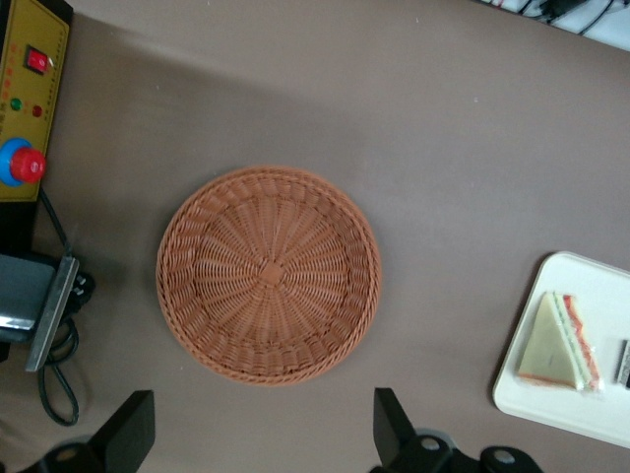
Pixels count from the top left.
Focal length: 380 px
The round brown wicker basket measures 29.7 cm across.
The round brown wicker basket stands 5.1 cm high.
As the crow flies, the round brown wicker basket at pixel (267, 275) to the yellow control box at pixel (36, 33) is 40.1 cm.
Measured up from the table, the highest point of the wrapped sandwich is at 9.9 cm.
